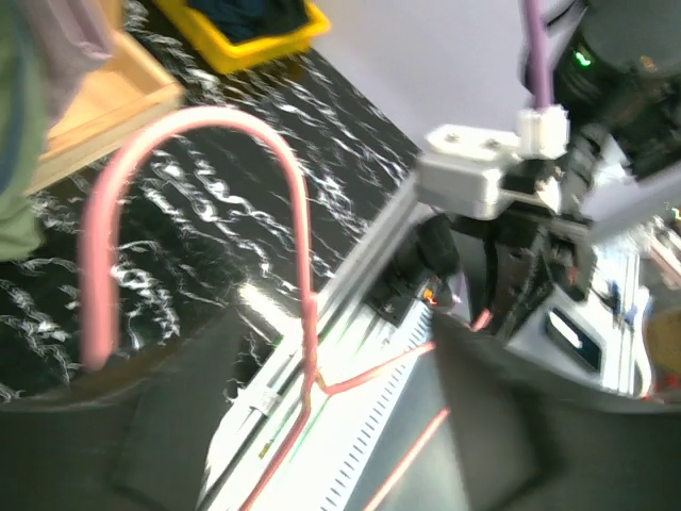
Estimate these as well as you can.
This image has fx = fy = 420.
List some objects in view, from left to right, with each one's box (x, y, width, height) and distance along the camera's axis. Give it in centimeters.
- green cloth: [0, 1, 48, 260], 36.9 cm
- dark blue cloth: [0, 15, 32, 178], 28.8 cm
- mauve cloth: [16, 0, 98, 128], 30.7 cm
- wooden box: [27, 0, 156, 194], 55.1 cm
- yellow plastic basket: [153, 0, 178, 73], 61.9 cm

